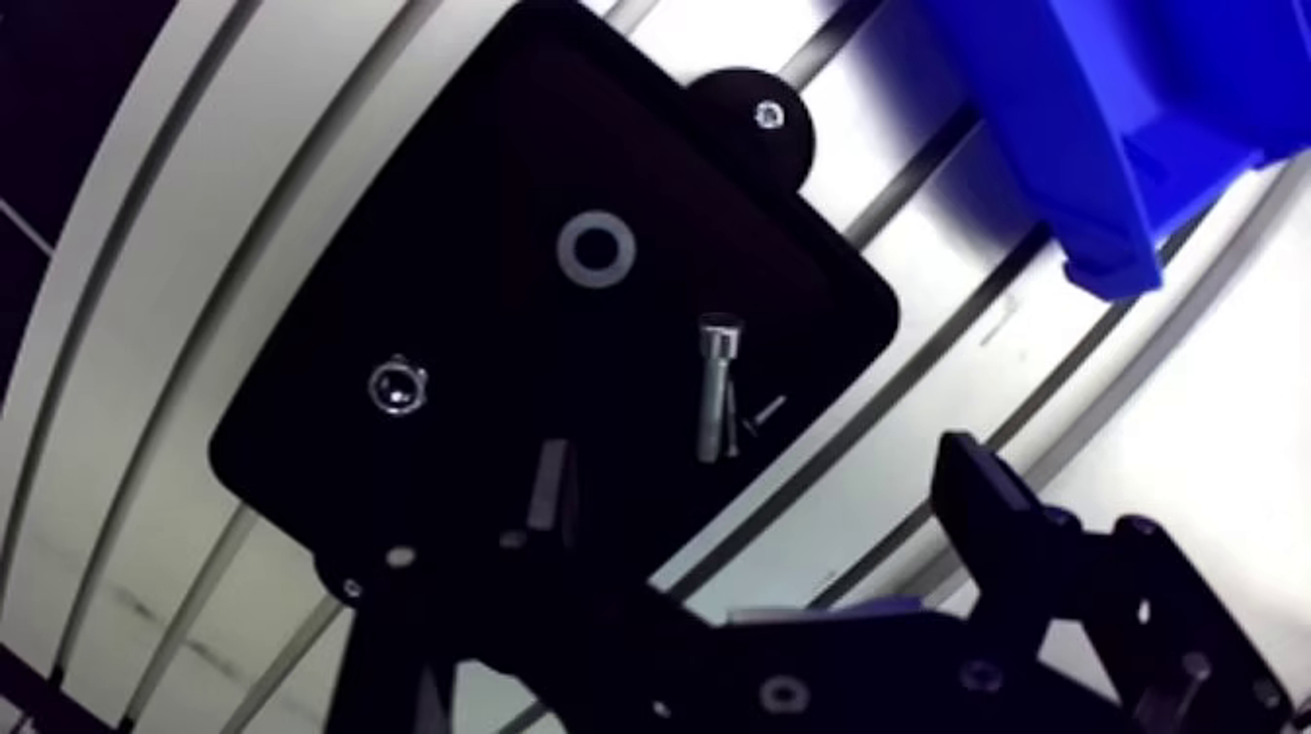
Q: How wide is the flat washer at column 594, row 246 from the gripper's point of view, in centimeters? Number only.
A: 2.4
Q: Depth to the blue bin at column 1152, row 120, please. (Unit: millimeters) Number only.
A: 209
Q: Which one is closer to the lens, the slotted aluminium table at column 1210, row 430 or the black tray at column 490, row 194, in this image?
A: black tray
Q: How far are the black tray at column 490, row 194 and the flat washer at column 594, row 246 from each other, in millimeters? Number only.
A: 35
